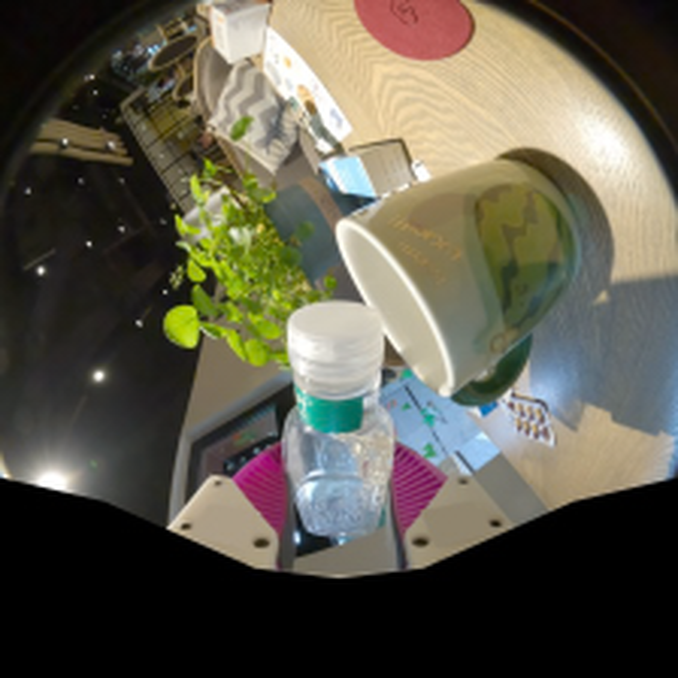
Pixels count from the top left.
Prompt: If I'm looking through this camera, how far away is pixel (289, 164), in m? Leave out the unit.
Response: 1.045

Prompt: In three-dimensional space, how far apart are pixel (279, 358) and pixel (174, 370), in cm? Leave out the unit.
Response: 277.5

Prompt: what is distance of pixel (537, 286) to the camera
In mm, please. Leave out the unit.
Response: 71

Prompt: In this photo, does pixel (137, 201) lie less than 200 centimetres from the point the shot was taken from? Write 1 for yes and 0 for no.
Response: 0

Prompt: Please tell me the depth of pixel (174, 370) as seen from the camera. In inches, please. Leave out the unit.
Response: 99.3

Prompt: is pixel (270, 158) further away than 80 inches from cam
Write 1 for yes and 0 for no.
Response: 0

